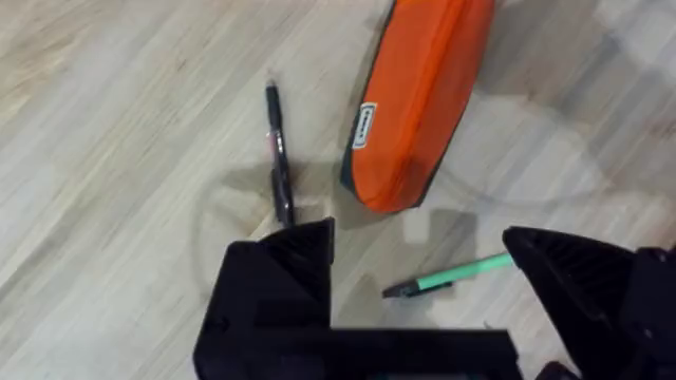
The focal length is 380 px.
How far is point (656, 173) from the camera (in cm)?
36.4
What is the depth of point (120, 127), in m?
0.340
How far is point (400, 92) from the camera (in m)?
0.264
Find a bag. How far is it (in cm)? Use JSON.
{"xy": [424, 95], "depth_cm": 25.3}
